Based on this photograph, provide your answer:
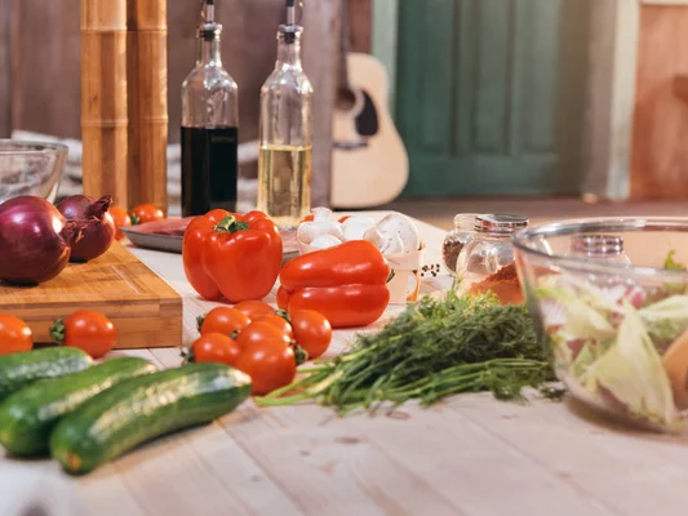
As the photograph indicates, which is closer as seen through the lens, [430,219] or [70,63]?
[70,63]

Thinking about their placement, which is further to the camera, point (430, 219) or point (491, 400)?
point (430, 219)

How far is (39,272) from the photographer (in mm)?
1302

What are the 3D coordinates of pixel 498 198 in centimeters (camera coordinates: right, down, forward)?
(87, -34, 655)

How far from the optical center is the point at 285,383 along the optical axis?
107cm

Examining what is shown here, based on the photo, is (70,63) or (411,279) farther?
(70,63)

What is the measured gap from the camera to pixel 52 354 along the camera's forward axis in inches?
39.5

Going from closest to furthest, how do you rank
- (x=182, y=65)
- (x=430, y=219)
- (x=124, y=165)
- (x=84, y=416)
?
(x=84, y=416), (x=124, y=165), (x=182, y=65), (x=430, y=219)

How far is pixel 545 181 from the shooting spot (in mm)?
6682

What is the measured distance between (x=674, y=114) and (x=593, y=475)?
616 cm

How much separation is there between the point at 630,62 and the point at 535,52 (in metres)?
0.53

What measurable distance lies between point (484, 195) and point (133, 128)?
4.52 m

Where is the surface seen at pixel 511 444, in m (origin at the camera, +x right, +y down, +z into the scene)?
(0.14, 0.15, 0.95)

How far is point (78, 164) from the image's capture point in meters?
3.12

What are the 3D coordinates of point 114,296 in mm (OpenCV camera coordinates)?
(-250, 41, 1266)

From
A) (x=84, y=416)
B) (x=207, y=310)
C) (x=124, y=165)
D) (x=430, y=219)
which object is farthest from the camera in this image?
(x=430, y=219)

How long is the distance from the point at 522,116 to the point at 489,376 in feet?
18.5

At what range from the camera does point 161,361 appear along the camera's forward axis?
1206mm

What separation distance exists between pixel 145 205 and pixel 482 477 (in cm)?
132

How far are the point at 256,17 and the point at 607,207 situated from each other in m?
3.77

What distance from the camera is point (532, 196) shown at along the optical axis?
6646 mm

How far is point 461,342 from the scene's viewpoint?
3.58ft

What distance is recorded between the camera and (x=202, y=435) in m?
0.95
